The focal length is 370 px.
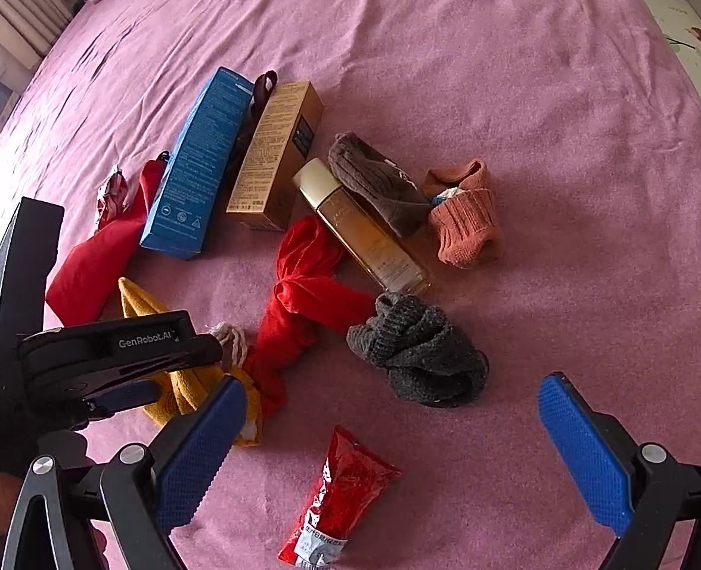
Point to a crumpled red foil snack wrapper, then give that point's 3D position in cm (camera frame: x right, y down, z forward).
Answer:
[338,509], at (-1.1, 13.3, 18.9)

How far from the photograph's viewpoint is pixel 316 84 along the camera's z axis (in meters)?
0.314

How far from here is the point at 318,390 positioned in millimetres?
236

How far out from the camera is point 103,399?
19.0 cm

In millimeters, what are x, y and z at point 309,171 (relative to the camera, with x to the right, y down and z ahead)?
(-31, -81, 255)

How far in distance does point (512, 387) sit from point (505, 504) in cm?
7.7

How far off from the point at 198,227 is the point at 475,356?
0.223 metres

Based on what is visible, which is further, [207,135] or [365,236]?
[207,135]

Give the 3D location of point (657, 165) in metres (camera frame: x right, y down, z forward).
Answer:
(0.247, -0.097, 0.207)

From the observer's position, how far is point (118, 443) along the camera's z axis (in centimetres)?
28.5

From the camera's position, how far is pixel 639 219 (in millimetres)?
203

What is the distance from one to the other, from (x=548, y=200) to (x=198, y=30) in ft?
1.831

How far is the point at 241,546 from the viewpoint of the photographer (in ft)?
0.730

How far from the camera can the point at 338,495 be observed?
19.2 cm

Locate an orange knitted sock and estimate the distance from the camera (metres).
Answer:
[464, 219], 0.194 metres

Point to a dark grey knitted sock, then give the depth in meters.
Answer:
(425, 351), 0.174 meters

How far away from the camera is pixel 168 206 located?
0.254 metres

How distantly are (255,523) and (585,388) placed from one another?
24.8 cm

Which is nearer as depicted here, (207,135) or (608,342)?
(608,342)

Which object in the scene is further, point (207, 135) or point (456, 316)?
point (207, 135)
